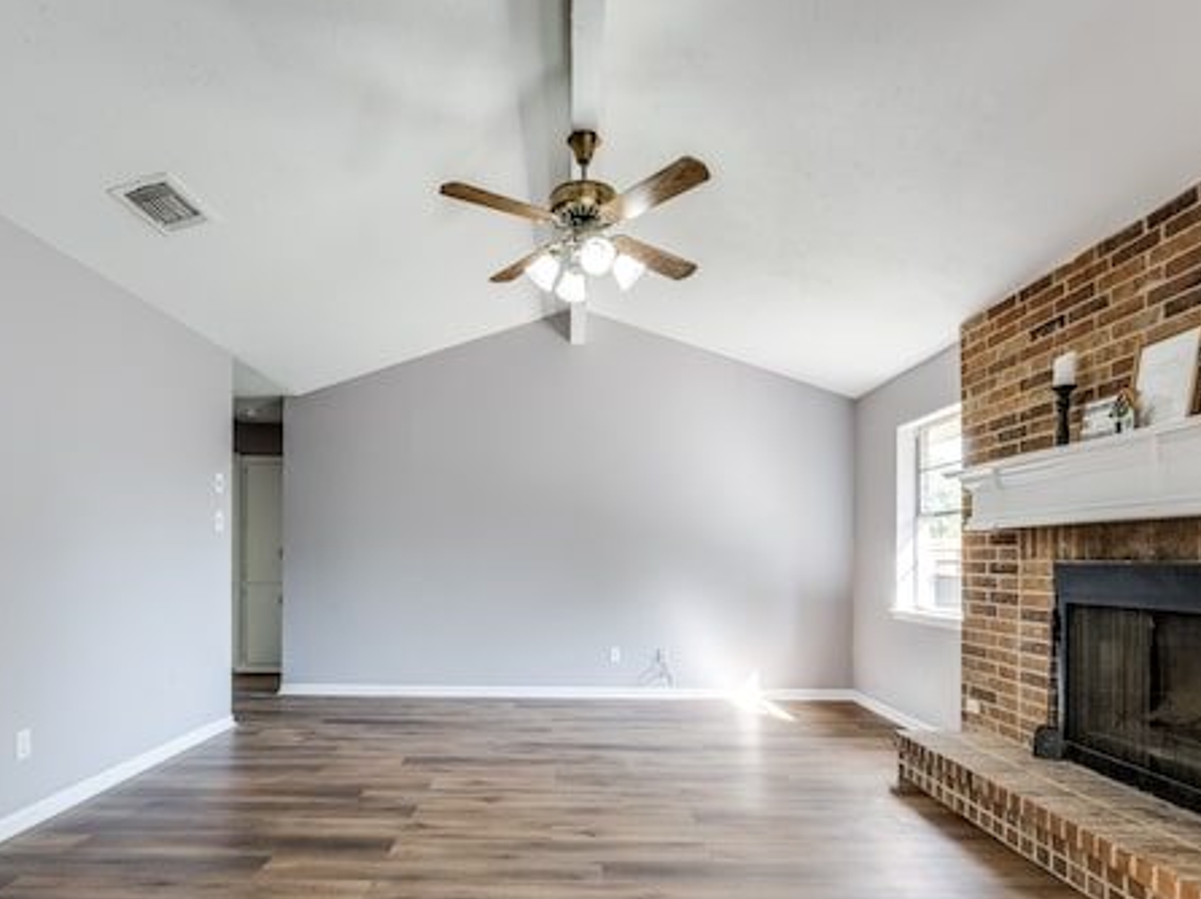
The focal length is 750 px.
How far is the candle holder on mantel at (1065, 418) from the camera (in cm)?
313.1
